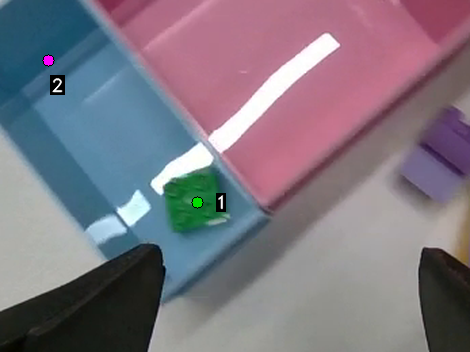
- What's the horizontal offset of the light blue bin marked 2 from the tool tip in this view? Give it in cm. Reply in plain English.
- Roughly 15.4 centimeters left for the light blue bin marked 2.
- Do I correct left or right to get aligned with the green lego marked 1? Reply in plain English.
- Left, that's it.
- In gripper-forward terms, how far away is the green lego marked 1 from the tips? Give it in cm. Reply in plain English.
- Around 11.1 centimeters forward.
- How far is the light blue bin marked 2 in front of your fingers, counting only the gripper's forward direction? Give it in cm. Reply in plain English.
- Something like 18.7 centimeters.
